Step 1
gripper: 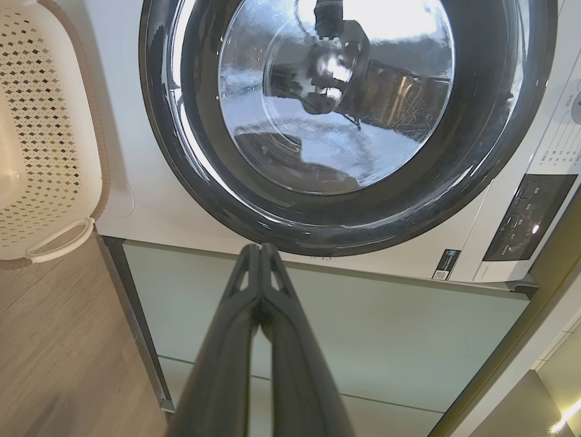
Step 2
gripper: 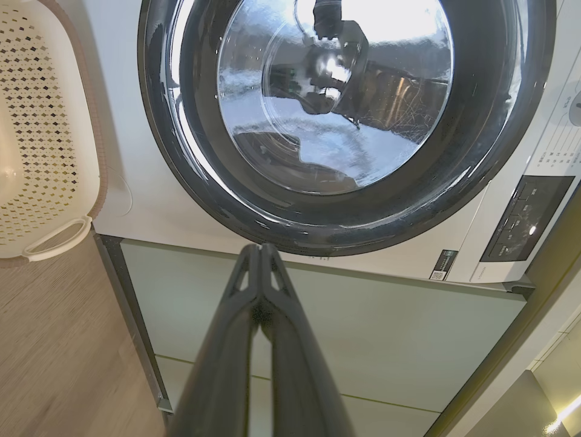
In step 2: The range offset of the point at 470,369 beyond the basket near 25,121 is 0.268 m.
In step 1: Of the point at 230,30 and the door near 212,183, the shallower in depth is the point at 230,30.
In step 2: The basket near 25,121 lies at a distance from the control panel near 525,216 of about 0.746 m.
